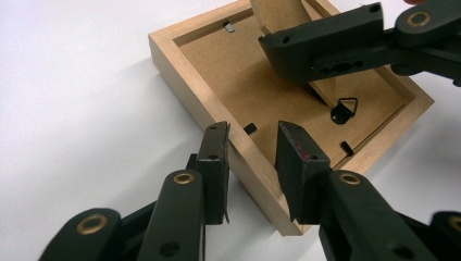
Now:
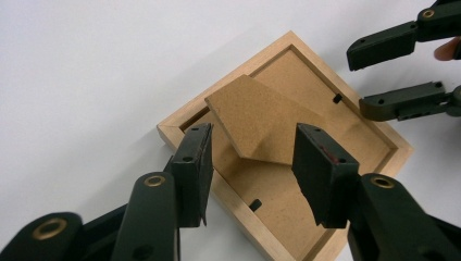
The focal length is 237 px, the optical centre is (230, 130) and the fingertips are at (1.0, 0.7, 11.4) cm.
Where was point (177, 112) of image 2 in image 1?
[172, 26]
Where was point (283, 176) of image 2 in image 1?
[282, 100]
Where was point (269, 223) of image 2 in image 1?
[262, 146]
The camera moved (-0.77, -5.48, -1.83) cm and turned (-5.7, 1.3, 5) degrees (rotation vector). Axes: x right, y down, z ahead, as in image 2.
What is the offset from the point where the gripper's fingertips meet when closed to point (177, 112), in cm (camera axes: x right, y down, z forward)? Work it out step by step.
Match in image 1: (172, 26)
Lens distortion: small
With the camera's turn undone = (172, 26) rotated by (5.7, -1.3, -5) degrees = (153, 2)
Shift in y = 2 − 112 = -110 px
Pixels from centre = 2 − 130 = -128 px
Depth = (focal length × move down − pixels from centre × move ahead) ÷ shift = (237 × (-5.48) − (-128) × (-1.83)) ÷ (-110) = (-1298.76 − 234.24) ÷ (-110) = -1533 ÷ (-110) = 13.9 cm
Right of the camera = (x − centre x) × depth ÷ focal length = (177 − 230) × 13.9 ÷ 237 = -3.1 cm
Down from the camera = (y − centre y) × depth ÷ focal length = (112 − 130) × 13.9 ÷ 237 = -1.1 cm
From the fingertips = (right, down, depth) − fingertips = (-3.1, -1.1, 13.9) − (1.0, 0.7, 11.4) = (-4.1, -1.8, 2.5) cm
Between the fingers? no
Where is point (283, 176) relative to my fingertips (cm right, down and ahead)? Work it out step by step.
Match in image 1: (282, 100)
Lens distortion: small
With the camera's turn undone = (282, 100) rotated by (5.7, -1.3, -5) degrees = (273, 72)
Shift in y = 72 − 176 = -104 px
Pixels from centre = 72 − 130 = -58 px
Depth = (focal length × move down − pixels from centre × move ahead) ÷ shift = (237 × (-5.48) − (-58) × (-1.83)) ÷ (-104) = (-1298.76 − 106.14) ÷ (-104) = -1404.9 ÷ (-104) = 13.5 cm
Right of the camera = (x − centre x) × depth ÷ focal length = (283 − 230) × 13.5 ÷ 237 = 3.0 cm
Down from the camera = (y − centre y) × depth ÷ focal length = (176 − 130) × 13.5 ÷ 237 = 2.6 cm
From the fingertips = (right, down, depth) − fingertips = (3.0, 2.6, 13.5) − (1.0, 0.7, 11.4) = (2.0, 1.9, 2.1) cm
Between the fingers? no
